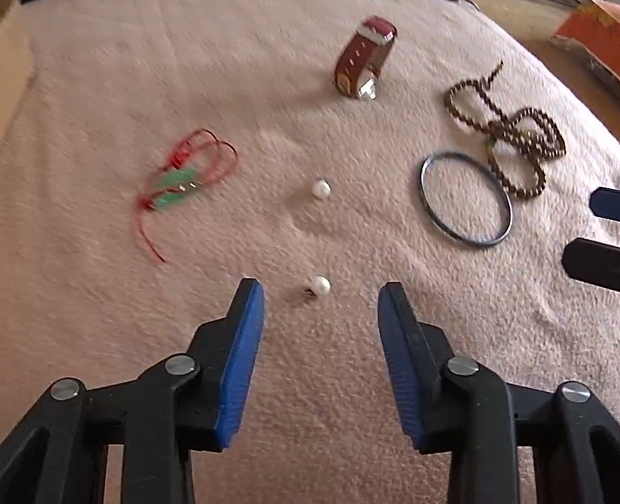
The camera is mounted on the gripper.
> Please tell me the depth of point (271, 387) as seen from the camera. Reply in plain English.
The camera is 5.9 inches from point (271, 387).
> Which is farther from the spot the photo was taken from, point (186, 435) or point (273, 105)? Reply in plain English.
Point (273, 105) lies farther out.
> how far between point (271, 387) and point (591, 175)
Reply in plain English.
About 12.4 inches.
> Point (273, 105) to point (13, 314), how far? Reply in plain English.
The distance is about 7.5 inches.
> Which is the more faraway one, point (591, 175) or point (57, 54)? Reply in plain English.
Point (591, 175) is the more distant one.
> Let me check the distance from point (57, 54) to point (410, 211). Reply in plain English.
It's about 10.8 inches.
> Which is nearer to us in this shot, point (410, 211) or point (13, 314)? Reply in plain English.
It's point (13, 314).
